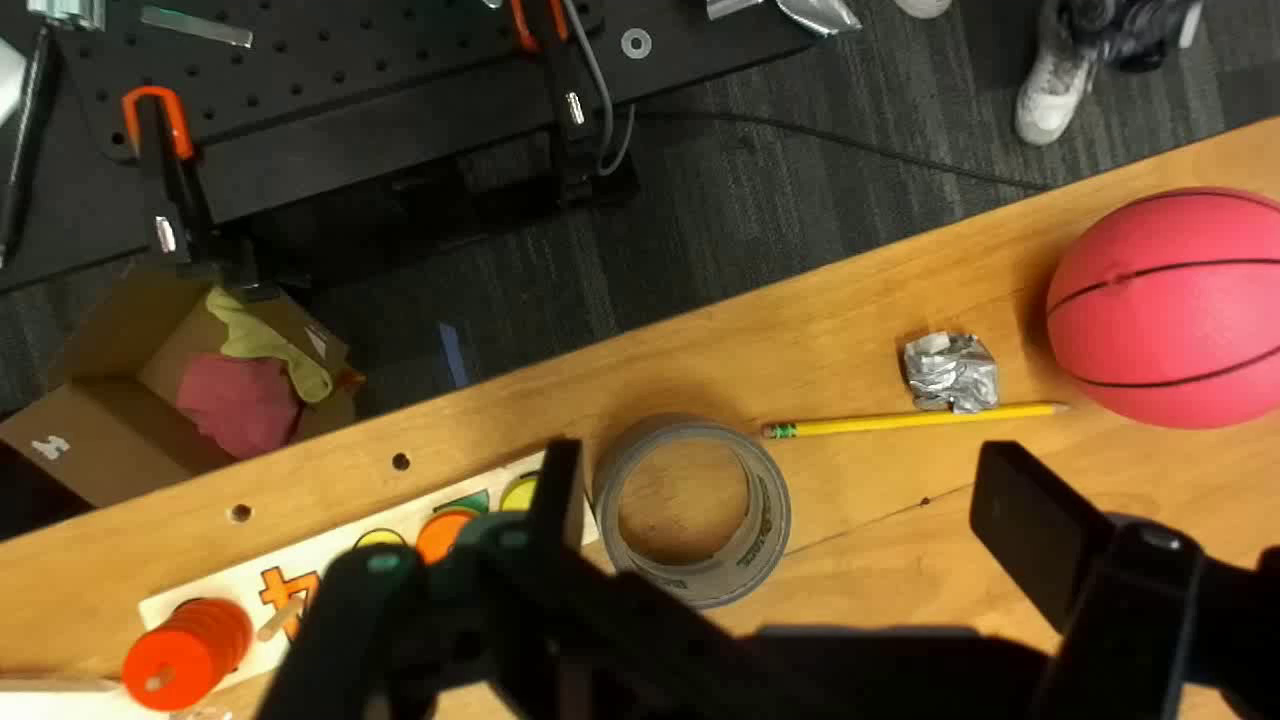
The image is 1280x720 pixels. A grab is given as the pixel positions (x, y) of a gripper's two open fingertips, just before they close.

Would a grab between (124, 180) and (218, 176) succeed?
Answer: Yes

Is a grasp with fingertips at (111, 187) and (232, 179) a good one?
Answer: Yes

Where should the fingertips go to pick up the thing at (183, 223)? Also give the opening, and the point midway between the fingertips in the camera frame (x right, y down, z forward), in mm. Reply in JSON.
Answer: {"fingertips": [[137, 188], [207, 173]], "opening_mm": 39, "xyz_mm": [-270, -105, 420]}

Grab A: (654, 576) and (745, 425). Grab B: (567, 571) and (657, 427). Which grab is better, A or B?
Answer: A

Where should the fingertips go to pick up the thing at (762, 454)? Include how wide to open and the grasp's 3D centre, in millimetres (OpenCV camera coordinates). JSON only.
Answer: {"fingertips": [[717, 467], [759, 424]], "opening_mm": 31, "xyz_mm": [49, 42, 380]}

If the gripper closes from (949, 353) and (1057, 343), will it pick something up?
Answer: No

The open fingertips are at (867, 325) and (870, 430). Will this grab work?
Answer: No

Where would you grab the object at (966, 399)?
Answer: [[884, 418], [993, 328]]

